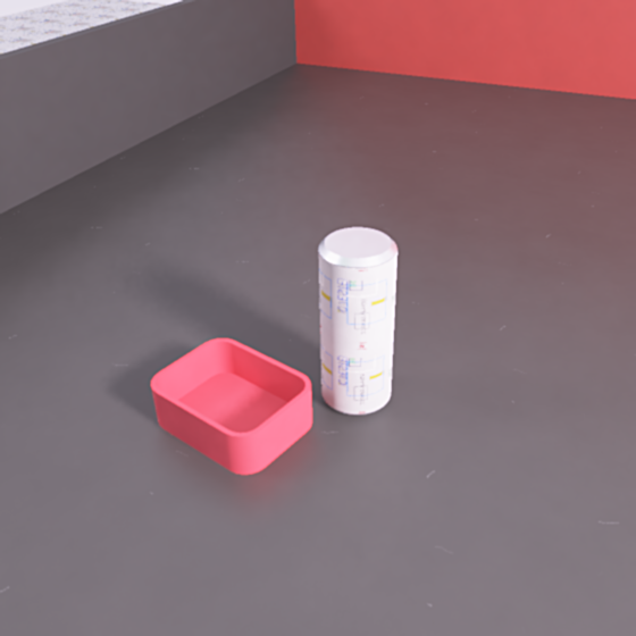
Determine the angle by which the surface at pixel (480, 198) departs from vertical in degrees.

90 deg.

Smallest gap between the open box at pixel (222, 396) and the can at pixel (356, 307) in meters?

0.015 m.

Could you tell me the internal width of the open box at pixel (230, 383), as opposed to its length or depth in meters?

0.073 m.

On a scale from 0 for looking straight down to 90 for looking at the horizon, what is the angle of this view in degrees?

56 deg.

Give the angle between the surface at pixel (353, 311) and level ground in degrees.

90 deg.

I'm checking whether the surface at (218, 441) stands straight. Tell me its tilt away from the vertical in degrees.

0 deg.

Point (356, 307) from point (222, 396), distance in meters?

0.142 m.

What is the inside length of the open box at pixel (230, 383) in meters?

0.096 m.

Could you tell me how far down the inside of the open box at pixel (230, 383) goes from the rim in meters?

0.031 m.

